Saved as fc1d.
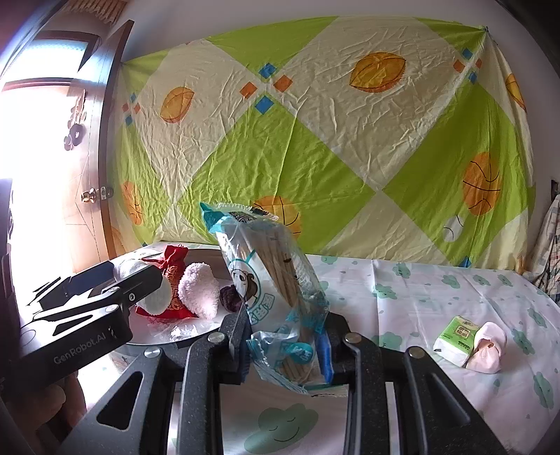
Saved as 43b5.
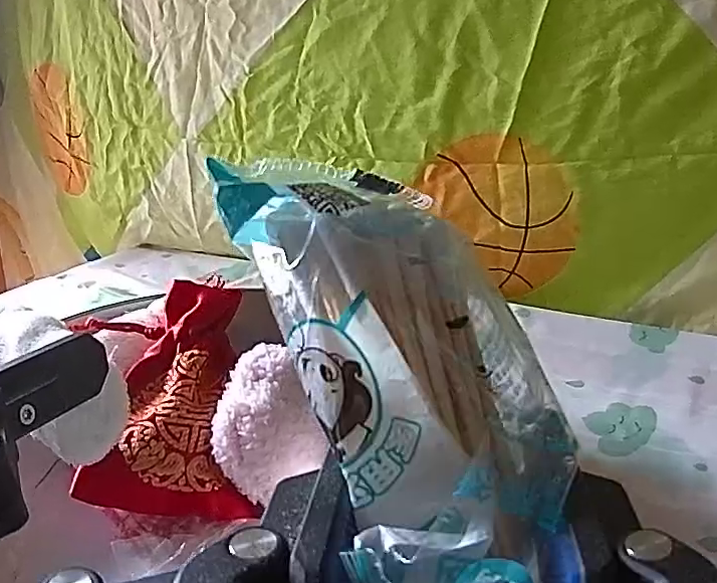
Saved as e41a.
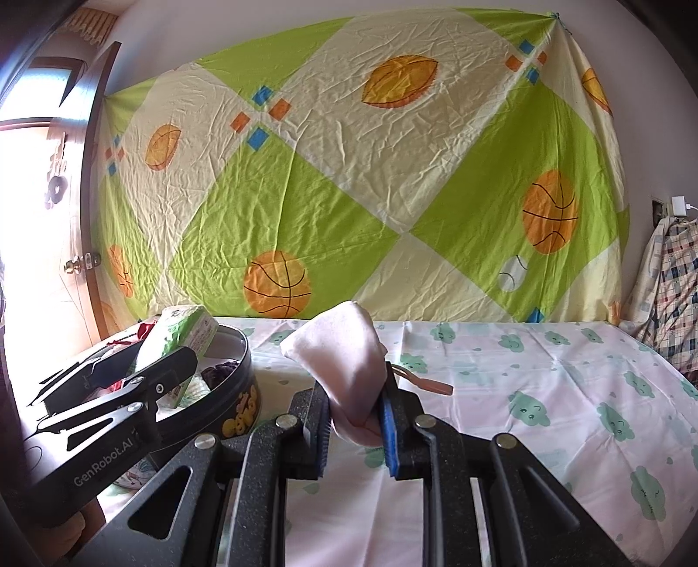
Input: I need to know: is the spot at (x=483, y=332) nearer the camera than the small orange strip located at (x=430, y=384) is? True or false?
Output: false
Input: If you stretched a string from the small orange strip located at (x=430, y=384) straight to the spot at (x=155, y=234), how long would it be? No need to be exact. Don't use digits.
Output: sixty-nine centimetres
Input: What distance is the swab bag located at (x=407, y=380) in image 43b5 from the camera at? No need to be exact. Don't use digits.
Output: nine centimetres
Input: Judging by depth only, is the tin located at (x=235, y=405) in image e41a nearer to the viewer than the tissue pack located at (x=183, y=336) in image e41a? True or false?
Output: false
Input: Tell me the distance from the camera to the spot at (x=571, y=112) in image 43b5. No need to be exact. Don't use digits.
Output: forty-two centimetres
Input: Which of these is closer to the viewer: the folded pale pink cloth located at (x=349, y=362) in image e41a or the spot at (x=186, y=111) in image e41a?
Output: the folded pale pink cloth located at (x=349, y=362) in image e41a
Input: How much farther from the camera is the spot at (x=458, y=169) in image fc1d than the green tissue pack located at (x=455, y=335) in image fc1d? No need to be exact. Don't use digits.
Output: nineteen centimetres
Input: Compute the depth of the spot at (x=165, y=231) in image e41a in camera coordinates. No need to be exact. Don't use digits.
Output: fifty-two centimetres
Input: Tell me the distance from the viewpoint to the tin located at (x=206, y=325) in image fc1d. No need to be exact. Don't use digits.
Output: twenty-four centimetres
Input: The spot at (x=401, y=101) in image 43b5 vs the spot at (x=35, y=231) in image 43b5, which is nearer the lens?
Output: the spot at (x=401, y=101) in image 43b5
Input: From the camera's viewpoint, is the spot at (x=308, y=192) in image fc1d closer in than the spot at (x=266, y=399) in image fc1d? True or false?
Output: false
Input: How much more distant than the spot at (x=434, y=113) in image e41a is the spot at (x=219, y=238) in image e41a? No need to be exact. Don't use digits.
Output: thirteen centimetres
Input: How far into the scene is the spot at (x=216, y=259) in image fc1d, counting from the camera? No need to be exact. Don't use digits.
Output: thirty-eight centimetres
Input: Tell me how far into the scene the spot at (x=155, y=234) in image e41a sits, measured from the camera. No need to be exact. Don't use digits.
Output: fifty-two centimetres
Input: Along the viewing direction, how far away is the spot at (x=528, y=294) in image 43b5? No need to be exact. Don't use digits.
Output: fifty centimetres
